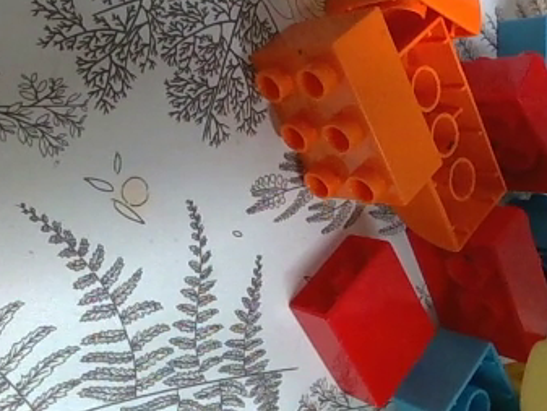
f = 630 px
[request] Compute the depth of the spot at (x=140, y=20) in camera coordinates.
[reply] 5.8 inches
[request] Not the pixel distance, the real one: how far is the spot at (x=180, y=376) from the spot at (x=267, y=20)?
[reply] 3.8 inches
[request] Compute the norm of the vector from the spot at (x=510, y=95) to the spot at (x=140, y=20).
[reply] 4.7 inches
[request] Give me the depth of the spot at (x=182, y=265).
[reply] 6.4 inches
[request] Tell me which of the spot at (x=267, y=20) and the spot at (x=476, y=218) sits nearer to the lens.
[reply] the spot at (x=267, y=20)
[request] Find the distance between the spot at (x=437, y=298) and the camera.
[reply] 9.0 inches
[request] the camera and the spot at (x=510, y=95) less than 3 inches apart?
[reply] nope
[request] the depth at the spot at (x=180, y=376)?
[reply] 6.5 inches
